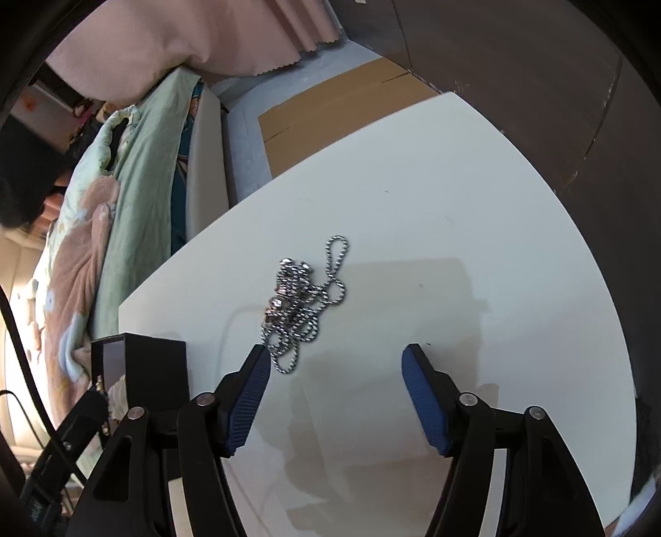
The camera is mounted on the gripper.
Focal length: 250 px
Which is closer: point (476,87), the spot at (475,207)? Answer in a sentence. Of point (476,87) and the spot at (475,207), the one in front from the camera's view is the spot at (475,207).
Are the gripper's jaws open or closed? Open
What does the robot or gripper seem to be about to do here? Pick up a chain
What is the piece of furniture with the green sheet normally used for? Sleeping
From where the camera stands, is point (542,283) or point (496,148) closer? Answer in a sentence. In the depth comparison of point (542,283) and point (496,148), the closer one is point (542,283).
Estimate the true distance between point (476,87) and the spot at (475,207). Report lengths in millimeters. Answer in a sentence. Point (476,87) and the spot at (475,207) sit about 664 mm from each other.
